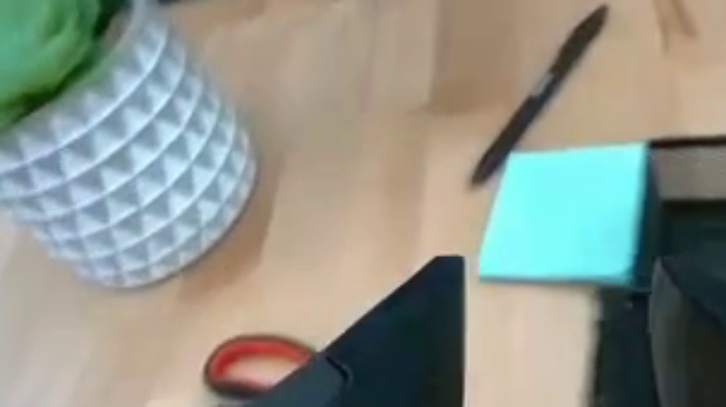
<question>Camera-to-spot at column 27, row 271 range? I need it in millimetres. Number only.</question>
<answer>509</answer>
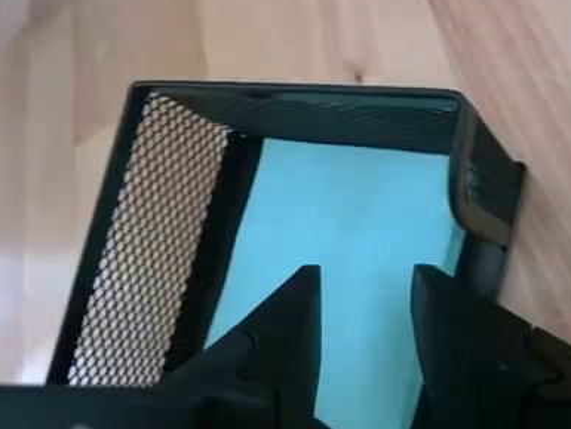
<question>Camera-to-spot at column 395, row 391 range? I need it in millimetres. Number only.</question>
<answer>125</answer>
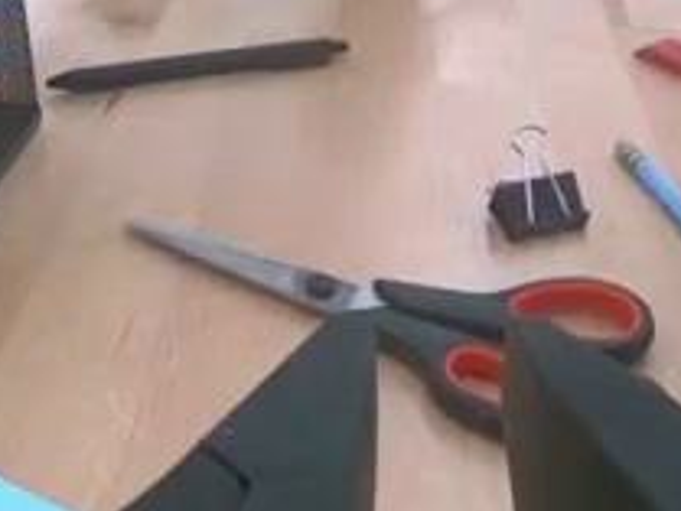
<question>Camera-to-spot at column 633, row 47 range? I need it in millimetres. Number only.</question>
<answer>536</answer>
